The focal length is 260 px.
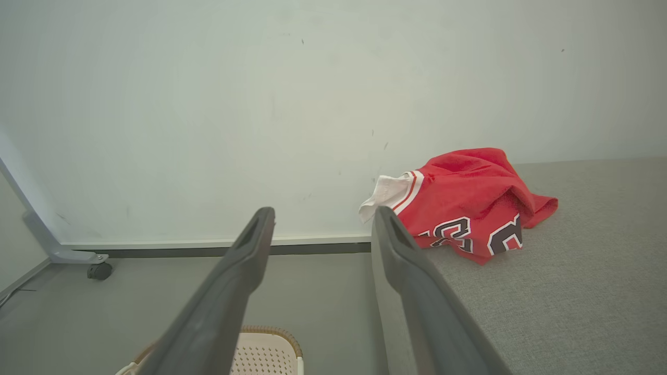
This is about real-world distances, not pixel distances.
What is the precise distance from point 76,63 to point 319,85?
1.935 feet

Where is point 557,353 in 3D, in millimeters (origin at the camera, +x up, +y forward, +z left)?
(-117, 192, -179)

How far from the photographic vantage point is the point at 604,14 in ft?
1.511

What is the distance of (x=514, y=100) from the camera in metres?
0.558

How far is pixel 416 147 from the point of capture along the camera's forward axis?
0.625 metres

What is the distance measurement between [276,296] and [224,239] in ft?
0.857

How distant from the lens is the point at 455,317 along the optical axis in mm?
60

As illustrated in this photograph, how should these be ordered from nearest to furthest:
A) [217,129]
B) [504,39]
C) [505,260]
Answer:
[505,260] → [504,39] → [217,129]

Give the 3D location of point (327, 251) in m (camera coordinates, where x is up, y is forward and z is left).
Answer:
(-0.137, 0.799, 0.022)

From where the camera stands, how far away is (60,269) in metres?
0.832

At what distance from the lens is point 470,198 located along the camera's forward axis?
0.894 feet

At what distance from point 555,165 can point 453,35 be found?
0.324m

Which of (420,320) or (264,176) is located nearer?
(420,320)

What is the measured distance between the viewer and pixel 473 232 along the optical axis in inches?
10.34

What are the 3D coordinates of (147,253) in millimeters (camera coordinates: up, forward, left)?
(-156, 838, 633)

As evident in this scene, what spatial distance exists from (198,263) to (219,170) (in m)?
0.337

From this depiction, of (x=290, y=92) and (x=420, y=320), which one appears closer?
(x=420, y=320)

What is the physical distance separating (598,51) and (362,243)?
2.310 feet

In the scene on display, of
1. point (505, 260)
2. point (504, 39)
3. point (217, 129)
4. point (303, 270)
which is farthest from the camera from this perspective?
point (303, 270)

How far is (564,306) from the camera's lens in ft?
0.721

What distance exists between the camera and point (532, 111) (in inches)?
22.29

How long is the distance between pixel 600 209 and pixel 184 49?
0.805 meters
